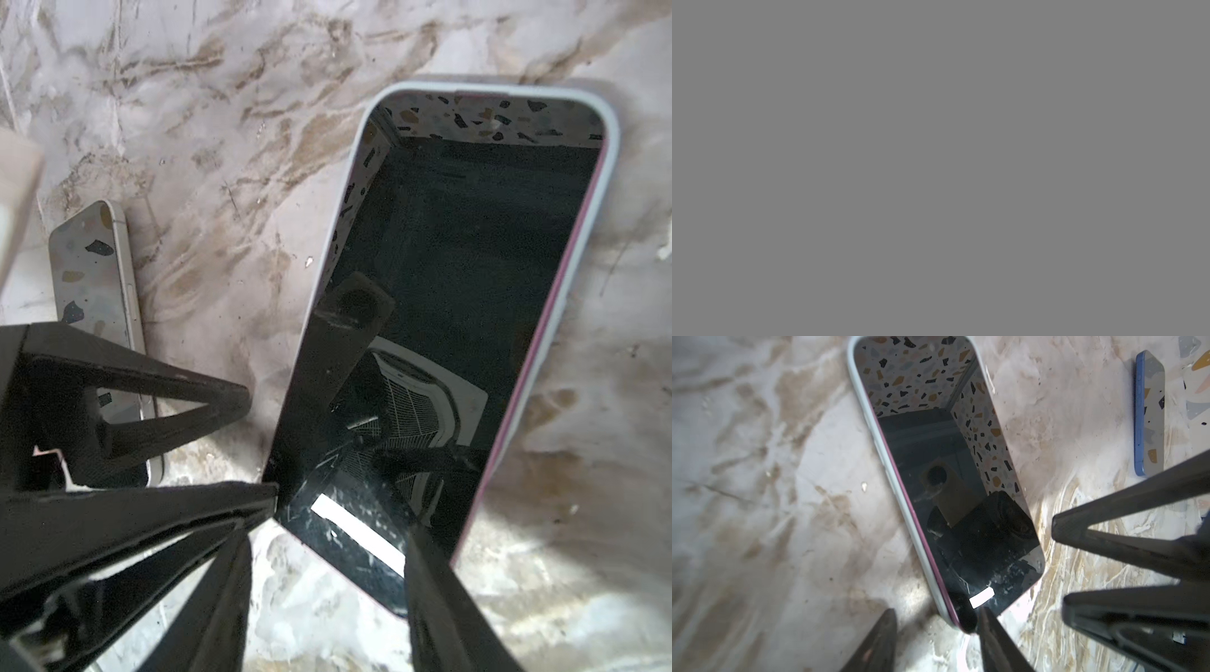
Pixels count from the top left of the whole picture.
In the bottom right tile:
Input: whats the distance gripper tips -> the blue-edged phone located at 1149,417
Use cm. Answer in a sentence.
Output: It measures 34.6cm.
